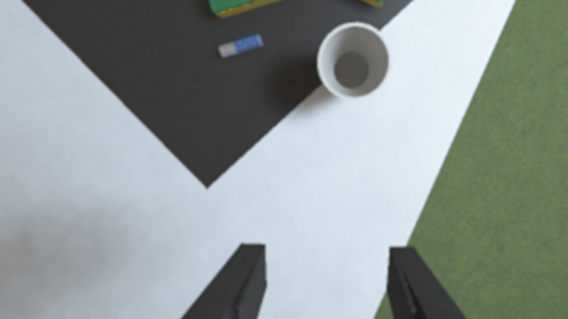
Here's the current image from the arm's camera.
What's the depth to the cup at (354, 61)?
411 mm
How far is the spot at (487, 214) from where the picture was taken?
1198 mm
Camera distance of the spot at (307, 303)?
486 mm
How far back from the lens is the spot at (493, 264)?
1228 mm
